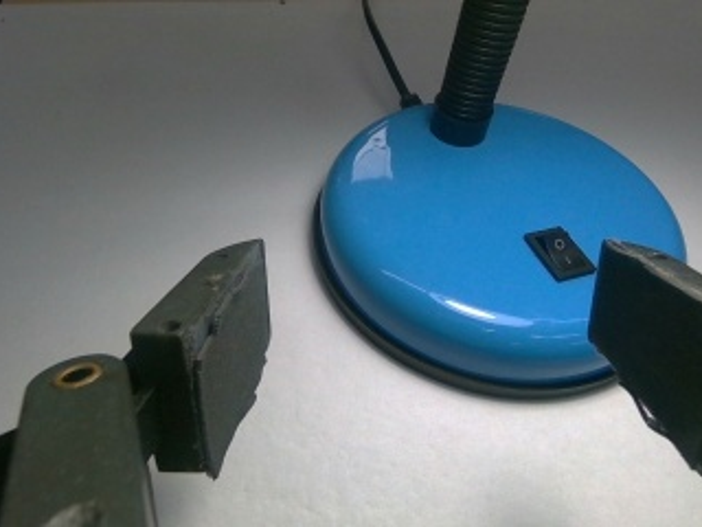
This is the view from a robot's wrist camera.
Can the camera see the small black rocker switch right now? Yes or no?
Yes
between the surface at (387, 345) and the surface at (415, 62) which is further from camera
surface at (415, 62)
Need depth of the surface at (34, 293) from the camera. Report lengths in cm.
17
